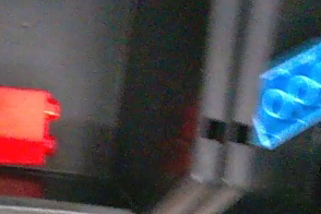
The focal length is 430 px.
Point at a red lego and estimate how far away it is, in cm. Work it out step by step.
Position in the image: (3, 124)
Opposite edges: (1, 164), (6, 87)
Apparent size = √((6 − 1)² + (164 − 87)²) = 77 px
True size ≈ 3.2 cm
Depth = focal length × true size / apparent size = 430 × 3.2 / 77 = 17.9 cm
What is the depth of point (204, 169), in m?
0.135
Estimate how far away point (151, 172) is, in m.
0.163
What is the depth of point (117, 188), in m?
0.192
